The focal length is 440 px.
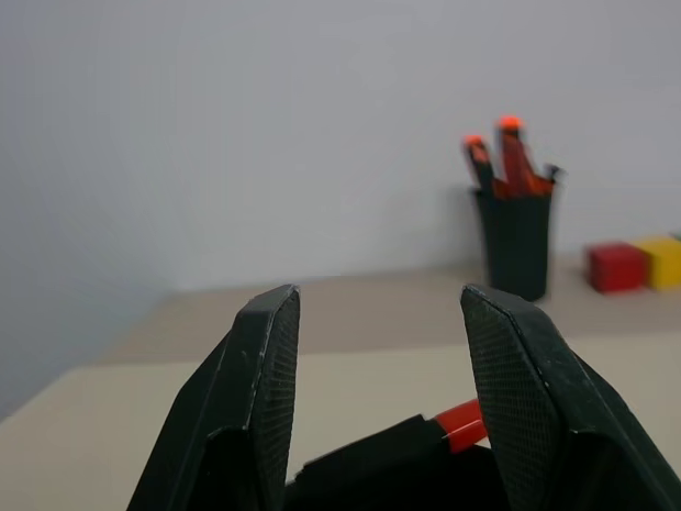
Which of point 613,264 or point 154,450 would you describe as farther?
point 613,264

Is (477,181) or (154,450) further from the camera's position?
(477,181)

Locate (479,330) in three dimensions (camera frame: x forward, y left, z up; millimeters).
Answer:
(94, -30, -16)

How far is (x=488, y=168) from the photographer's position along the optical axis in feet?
1.435

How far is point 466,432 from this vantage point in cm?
13.1

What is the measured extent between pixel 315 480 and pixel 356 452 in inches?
0.59

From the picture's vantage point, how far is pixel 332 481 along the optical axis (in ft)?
0.413

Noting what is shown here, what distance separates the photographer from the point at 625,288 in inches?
17.31

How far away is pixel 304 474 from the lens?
0.134 metres

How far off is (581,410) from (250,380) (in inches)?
1.87

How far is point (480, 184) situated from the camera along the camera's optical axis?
1.451ft

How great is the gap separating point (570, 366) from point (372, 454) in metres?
0.083

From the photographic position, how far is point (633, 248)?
0.444 metres

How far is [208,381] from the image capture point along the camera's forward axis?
2.69 inches

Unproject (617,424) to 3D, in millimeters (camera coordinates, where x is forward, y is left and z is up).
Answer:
(60, -39, -24)

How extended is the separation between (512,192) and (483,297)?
371 mm

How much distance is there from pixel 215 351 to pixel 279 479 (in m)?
0.024

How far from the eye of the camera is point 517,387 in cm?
7.2

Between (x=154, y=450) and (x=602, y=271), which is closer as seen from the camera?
(x=154, y=450)

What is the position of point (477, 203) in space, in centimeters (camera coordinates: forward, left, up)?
(45.3, -14.2, 5.3)
